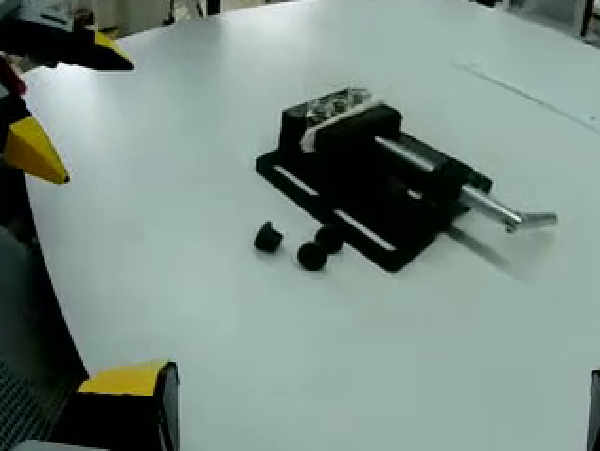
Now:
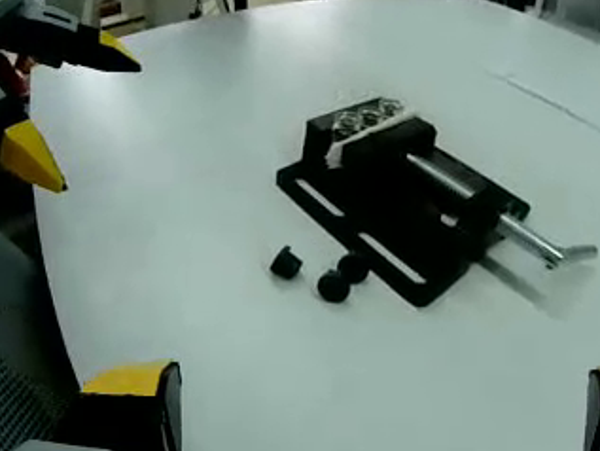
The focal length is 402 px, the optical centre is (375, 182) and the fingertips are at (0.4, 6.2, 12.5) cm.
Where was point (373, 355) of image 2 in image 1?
[351, 316]
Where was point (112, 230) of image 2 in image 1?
[107, 221]
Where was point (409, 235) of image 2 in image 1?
[380, 210]
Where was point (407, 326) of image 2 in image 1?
[381, 290]
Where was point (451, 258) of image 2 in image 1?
[420, 229]
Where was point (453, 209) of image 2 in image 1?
[419, 184]
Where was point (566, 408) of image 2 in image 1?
[537, 362]
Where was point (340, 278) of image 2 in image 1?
[318, 247]
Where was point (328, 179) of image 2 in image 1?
[303, 163]
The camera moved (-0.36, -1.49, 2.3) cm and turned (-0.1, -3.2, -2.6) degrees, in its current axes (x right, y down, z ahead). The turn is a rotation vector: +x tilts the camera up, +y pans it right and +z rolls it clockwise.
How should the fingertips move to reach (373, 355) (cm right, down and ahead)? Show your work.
In image 1: (351, 316)
Lens distortion: too large to triangulate
Estimated depth ≈ 19.7 cm
Right of the camera ≈ -0.1 cm
Down from the camera ≈ 9.0 cm
From the fingertips = (right, down, depth) − fingertips = (-0.1, 9.0, 19.7) − (0.4, 6.2, 12.5) = (-0.5, 2.8, 7.2) cm
If I closed now, would that point be between the fingertips? no
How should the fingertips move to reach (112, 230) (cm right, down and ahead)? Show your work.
In image 1: (107, 221)
Lens distortion: too large to triangulate
Estimated depth ≈ 23.6 cm
Right of the camera ≈ -18.4 cm
Down from the camera ≈ 3.3 cm
From the fingertips = (right, down, depth) − fingertips = (-18.4, 3.3, 23.6) − (0.4, 6.2, 12.5) = (-18.8, -2.9, 11.1) cm
If I closed now, would that point be between the fingertips? no
